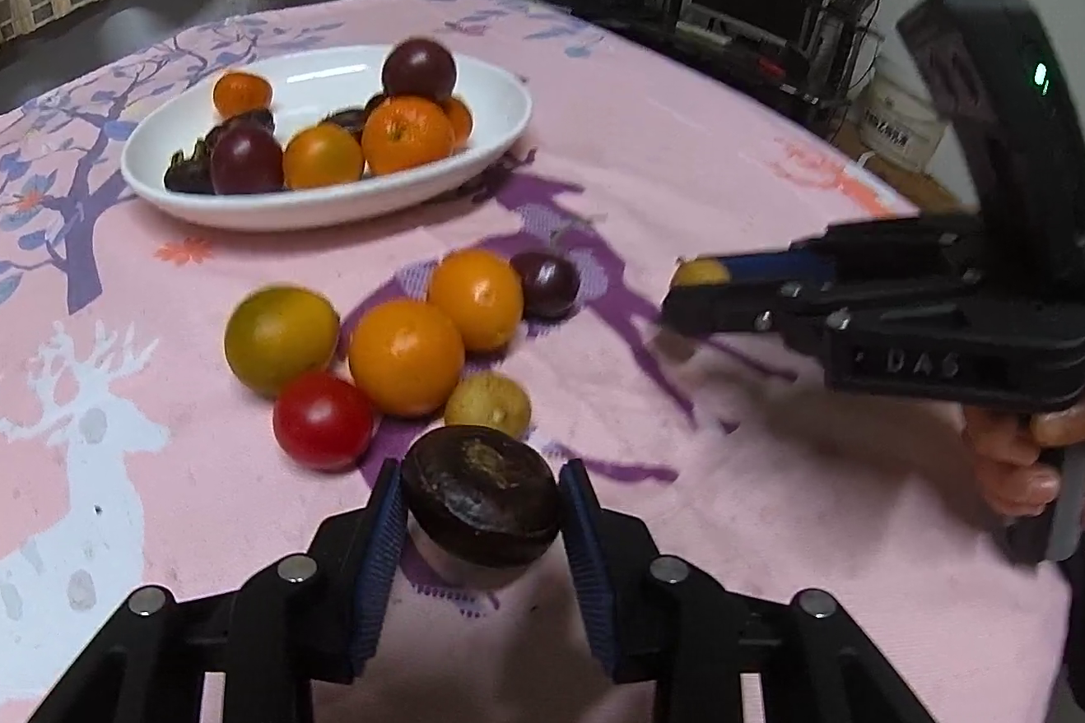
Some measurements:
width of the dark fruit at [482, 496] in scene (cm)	3
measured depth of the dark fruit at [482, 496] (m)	0.10
